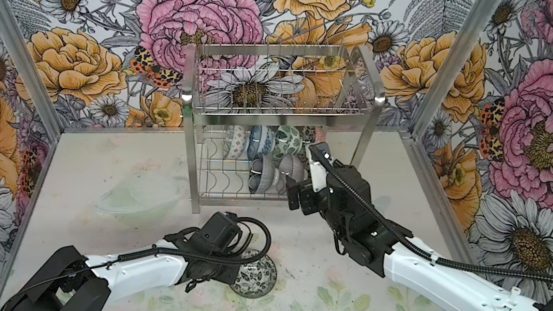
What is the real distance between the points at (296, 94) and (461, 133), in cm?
47.3
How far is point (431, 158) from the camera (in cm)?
121.7
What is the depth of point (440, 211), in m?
1.070
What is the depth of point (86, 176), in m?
1.098
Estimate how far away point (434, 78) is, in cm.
113.3
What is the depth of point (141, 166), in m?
1.138
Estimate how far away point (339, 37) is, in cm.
102.4
